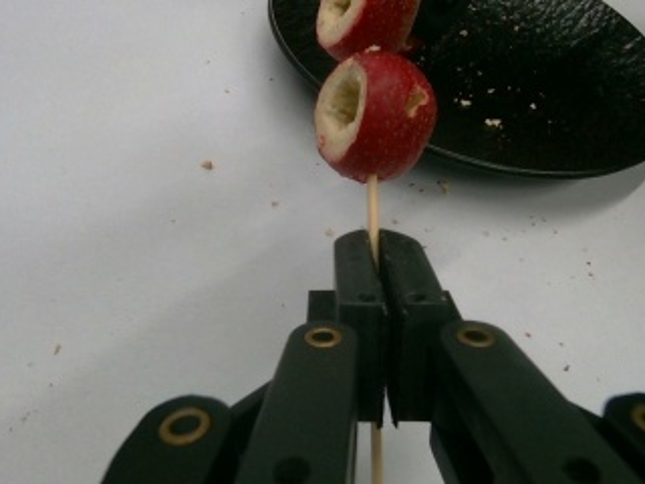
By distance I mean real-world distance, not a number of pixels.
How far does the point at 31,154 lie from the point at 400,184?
14.4cm

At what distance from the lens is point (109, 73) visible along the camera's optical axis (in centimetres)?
19.9

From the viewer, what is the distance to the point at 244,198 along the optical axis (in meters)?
0.167

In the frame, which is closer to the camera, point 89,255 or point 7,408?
point 7,408

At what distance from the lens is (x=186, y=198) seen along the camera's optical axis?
16.4 centimetres

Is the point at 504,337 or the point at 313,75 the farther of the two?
the point at 313,75

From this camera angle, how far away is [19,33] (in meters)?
0.207

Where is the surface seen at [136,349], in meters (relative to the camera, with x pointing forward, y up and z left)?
(0.130, -0.032, 0.055)

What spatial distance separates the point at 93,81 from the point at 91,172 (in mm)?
56

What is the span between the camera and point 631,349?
0.150 m

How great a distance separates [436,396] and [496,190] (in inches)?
5.31

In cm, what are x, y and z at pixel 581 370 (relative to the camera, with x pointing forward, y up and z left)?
(14.4, -4.3, -8.6)

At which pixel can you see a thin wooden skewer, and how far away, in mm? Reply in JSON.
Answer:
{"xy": [371, 202], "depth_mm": 100}

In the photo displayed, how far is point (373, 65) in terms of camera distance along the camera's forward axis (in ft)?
0.294

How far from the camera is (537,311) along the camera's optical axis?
15.5 cm

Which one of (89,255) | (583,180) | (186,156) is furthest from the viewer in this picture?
(583,180)

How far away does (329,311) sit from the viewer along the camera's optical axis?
0.086 m

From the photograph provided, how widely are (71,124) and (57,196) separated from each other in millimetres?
38
